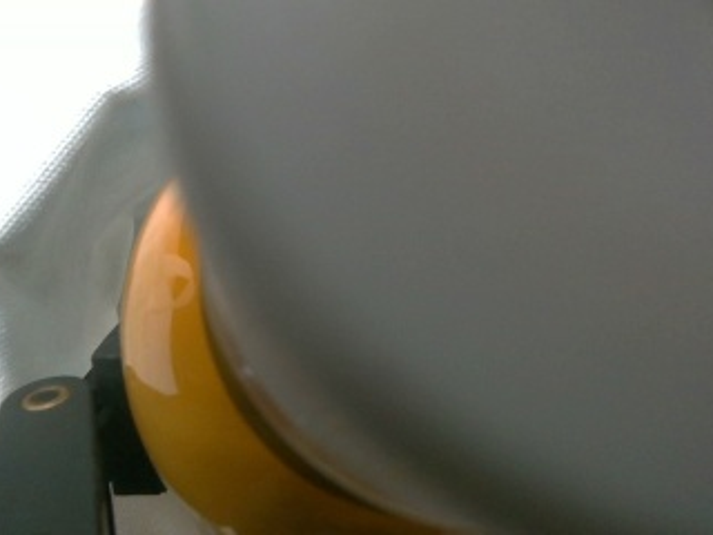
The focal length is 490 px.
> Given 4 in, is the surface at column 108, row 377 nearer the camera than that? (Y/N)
Y.
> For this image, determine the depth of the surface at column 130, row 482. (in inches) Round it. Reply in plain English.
Its depth is about 3 in.
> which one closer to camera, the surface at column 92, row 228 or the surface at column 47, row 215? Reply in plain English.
The closer one is the surface at column 47, row 215.
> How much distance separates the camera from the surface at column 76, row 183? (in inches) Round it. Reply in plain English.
It's 3 in away.
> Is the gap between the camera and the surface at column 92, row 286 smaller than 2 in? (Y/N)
N.
